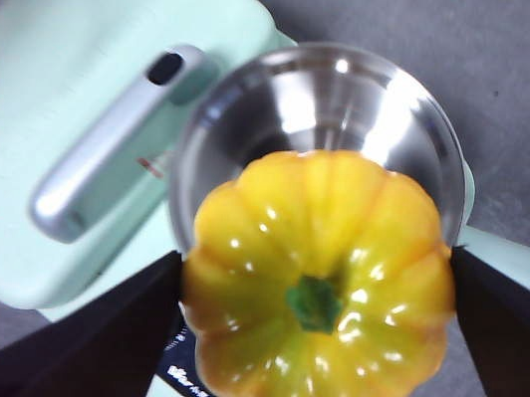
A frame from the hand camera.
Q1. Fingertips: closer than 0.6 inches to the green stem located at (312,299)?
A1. no

